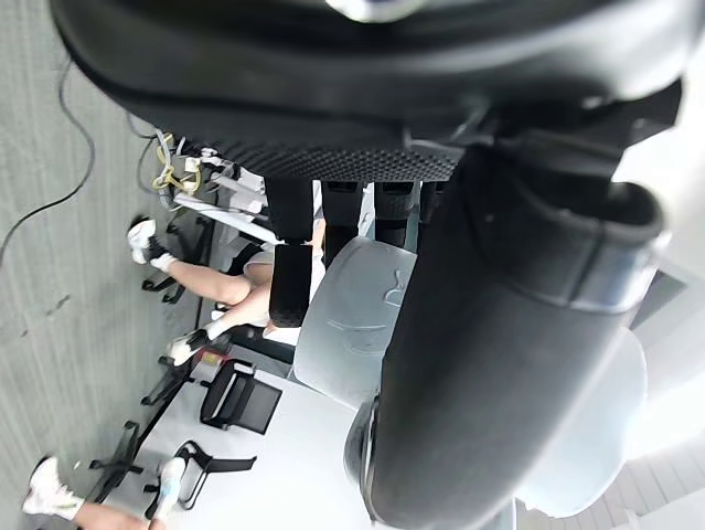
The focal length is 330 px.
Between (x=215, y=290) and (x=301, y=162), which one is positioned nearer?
(x=301, y=162)

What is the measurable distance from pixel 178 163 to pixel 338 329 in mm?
1858

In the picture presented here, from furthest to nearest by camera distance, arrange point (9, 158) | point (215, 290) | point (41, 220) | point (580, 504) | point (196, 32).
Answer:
point (215, 290)
point (41, 220)
point (9, 158)
point (580, 504)
point (196, 32)

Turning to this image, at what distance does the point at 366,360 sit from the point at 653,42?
0.106 meters

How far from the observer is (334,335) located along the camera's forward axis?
121 mm

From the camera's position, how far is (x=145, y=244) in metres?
1.593

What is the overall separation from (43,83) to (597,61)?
129.2 centimetres

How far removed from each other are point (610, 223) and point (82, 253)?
164.3 centimetres

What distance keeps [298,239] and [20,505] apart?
233.8 centimetres

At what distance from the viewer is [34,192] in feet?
3.311

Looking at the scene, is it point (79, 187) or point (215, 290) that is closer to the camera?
point (79, 187)

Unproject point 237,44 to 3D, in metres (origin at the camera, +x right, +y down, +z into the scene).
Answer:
(-0.014, -0.027, 0.043)

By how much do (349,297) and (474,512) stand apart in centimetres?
7.5

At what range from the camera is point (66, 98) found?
0.990m

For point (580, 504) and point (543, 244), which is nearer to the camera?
point (543, 244)

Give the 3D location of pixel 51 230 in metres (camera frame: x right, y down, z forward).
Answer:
(-0.987, -0.113, 1.124)

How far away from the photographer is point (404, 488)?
65 mm

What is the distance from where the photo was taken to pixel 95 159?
1.187m

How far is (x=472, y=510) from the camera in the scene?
2.50 inches

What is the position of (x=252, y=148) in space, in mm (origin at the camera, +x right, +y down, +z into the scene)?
(-20, -23, 67)

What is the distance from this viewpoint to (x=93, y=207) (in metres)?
1.267

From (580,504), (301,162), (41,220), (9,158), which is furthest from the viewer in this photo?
(41,220)

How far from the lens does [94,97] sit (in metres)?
1.084
